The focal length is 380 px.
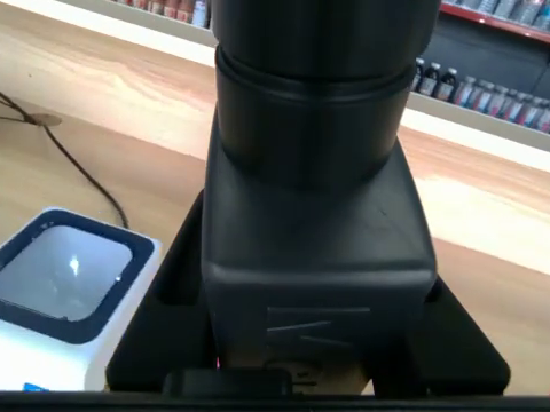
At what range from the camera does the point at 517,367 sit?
0.344 m

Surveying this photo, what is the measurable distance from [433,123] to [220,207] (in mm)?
379

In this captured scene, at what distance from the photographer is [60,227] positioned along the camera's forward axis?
246mm

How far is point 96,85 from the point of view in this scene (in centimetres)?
48.4

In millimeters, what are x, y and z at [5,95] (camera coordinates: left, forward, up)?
(393, 529, 161)

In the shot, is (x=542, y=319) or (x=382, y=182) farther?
(x=542, y=319)

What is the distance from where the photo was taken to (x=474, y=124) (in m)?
0.407

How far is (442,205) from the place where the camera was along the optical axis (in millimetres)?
472

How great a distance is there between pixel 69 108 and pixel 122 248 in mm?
364

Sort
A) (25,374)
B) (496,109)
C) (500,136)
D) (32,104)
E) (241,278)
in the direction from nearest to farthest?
(241,278) < (25,374) < (500,136) < (32,104) < (496,109)

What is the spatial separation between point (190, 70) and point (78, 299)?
31.8cm

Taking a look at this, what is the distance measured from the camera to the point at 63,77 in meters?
0.491

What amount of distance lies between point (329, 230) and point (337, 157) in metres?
0.013

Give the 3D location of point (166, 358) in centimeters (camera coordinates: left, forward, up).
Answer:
(2.0, 6.9, -2.8)

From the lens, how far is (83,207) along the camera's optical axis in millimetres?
359

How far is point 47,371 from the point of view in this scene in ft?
0.602

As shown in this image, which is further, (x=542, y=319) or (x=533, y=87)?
(x=533, y=87)

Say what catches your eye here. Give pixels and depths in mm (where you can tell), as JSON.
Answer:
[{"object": "black bottle", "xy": [312, 218], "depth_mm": 68}, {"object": "dark-framed window", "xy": [44, 303]}]
